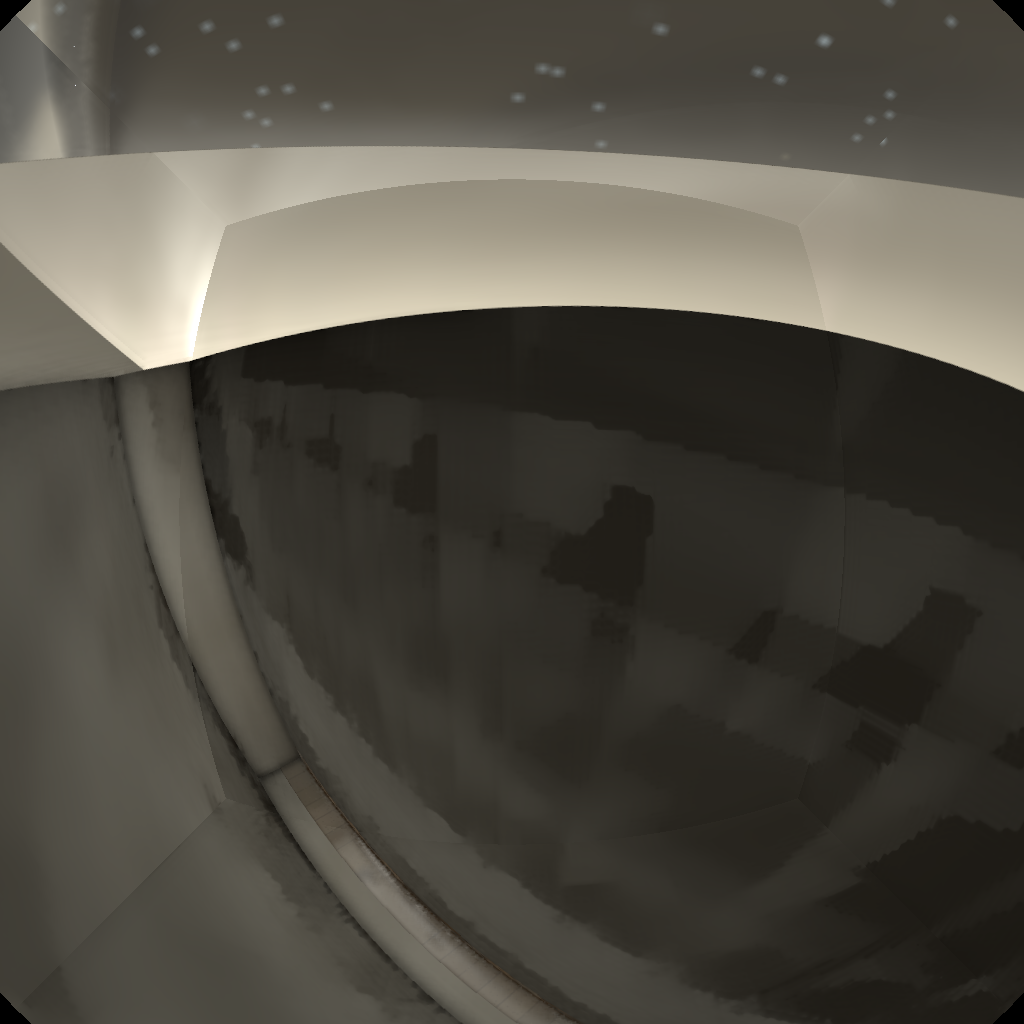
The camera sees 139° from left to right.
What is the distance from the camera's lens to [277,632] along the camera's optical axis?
1.376ft

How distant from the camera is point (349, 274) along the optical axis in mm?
42

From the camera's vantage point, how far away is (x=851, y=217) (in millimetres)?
12

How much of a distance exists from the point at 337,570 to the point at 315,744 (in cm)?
51.9

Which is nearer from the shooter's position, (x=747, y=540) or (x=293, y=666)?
(x=747, y=540)

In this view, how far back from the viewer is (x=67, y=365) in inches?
2.82

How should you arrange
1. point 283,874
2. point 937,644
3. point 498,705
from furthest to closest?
1. point 283,874
2. point 498,705
3. point 937,644

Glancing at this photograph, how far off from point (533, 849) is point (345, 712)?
206 mm

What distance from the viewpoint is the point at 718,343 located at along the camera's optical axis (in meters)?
0.063

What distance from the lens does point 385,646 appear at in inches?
7.58

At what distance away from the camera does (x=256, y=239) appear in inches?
0.87

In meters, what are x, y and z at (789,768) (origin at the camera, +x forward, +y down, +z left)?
(0.069, 0.058, -0.063)

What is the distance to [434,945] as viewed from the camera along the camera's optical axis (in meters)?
0.510

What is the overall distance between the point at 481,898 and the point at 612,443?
16.04 inches

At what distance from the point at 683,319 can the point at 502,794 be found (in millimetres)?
190

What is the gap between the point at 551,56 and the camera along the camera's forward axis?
2.9 centimetres

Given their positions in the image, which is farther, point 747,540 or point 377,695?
point 377,695

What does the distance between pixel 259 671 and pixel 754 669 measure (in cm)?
99.9

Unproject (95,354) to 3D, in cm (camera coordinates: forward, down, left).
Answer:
(6.9, -4.3, 11.3)

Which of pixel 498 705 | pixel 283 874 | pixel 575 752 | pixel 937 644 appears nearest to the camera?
pixel 937 644

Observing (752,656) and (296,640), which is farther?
(296,640)

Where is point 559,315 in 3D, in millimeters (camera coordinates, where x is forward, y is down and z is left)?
(83, -42, -10)

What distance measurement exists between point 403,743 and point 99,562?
240 mm
